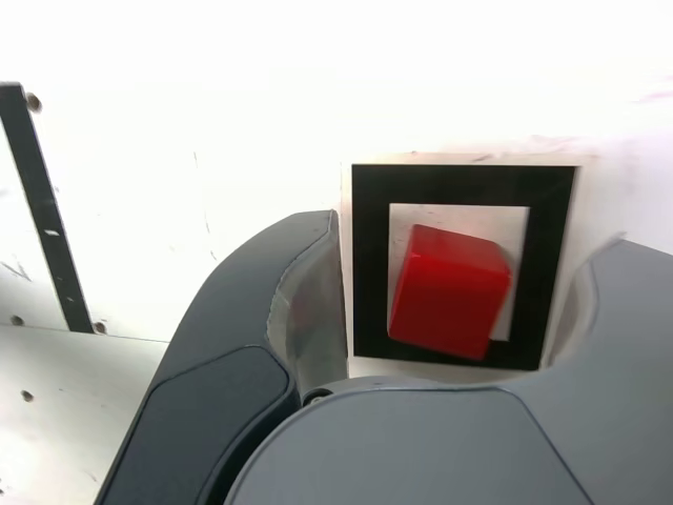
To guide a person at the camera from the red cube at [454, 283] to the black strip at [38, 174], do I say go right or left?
Left.

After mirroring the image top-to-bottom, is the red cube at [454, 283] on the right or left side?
Right.

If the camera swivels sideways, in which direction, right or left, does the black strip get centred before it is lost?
Left.

